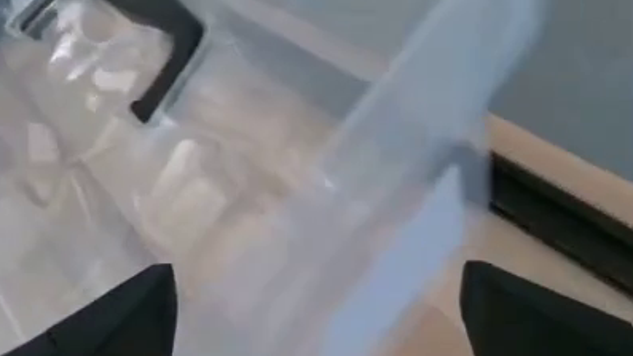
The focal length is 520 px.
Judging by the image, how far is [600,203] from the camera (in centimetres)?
24.6

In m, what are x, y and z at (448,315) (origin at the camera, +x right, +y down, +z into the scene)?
(0.062, 0.065, 0.247)

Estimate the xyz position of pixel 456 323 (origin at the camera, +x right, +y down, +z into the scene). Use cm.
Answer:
(6.5, 6.8, 24.5)

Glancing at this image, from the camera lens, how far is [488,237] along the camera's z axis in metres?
0.260

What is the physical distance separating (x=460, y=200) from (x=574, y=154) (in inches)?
2.31

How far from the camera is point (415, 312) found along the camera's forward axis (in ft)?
0.832

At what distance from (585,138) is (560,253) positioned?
63mm

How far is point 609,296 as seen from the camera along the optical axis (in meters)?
0.228

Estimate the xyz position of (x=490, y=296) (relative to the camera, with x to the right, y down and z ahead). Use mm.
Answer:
(31, 21, 96)

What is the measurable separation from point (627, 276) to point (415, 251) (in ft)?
0.292

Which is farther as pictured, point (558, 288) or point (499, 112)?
point (499, 112)

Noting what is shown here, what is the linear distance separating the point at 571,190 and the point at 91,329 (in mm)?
239

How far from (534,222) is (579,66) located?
9.6 centimetres

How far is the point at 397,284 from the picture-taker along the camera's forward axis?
0.259 metres

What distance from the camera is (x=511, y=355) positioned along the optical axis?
9.0 centimetres

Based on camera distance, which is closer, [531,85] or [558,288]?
[558,288]

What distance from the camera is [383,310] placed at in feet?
0.842

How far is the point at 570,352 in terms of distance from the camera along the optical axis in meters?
0.076

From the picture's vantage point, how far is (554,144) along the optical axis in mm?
273

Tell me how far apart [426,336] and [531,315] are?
0.560 feet
